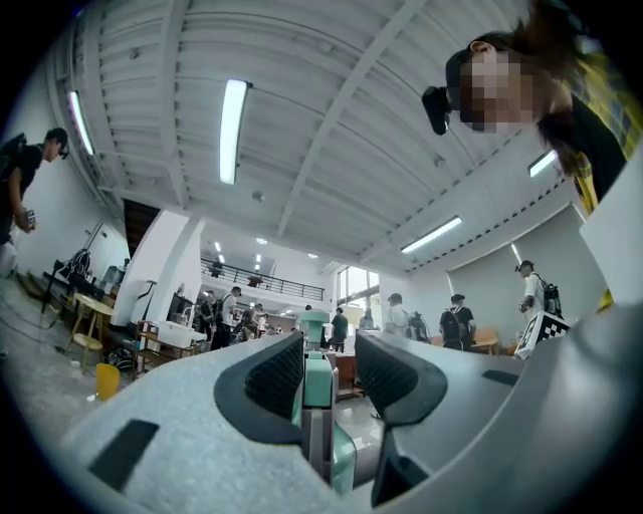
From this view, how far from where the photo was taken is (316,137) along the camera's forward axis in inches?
53.85

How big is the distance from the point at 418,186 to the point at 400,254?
1.99 m

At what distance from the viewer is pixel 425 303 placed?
368.5 cm

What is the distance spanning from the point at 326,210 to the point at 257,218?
1338mm

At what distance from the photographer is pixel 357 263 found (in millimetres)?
3520

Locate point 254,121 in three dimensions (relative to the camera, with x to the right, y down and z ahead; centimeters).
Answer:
(-80.5, -150.5, 127.5)

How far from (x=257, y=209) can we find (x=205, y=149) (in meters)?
1.27

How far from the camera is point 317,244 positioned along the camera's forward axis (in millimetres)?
3193

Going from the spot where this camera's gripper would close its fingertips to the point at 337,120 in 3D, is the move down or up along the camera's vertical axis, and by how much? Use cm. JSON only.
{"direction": "up", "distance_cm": 147.7}

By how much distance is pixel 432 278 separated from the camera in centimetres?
365.6

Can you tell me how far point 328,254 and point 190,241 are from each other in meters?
2.62

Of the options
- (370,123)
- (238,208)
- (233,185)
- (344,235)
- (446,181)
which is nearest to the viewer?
(370,123)

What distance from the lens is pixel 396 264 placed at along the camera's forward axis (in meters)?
4.02

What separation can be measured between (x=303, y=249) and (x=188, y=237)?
212.7cm

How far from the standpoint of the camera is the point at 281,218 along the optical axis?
269.7 centimetres

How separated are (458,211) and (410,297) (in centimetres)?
285.6

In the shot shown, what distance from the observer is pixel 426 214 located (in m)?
2.19

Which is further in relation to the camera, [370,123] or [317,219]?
[317,219]

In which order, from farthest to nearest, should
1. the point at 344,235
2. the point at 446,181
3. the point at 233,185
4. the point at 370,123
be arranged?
1. the point at 344,235
2. the point at 233,185
3. the point at 446,181
4. the point at 370,123

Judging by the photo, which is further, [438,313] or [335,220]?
[438,313]

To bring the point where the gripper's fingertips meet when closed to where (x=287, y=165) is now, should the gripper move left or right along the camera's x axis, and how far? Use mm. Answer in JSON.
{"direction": "left", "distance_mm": 518}

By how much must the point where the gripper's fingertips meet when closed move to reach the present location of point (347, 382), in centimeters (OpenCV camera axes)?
(32.1, 201.4, 193.4)

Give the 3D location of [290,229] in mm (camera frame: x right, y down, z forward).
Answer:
(-717, -539, 2962)

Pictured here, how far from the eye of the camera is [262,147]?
155.5cm

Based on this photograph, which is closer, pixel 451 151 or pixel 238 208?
pixel 451 151

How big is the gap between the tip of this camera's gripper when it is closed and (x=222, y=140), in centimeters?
197.2

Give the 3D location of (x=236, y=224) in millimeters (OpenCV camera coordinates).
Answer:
(-1659, -589, 2531)
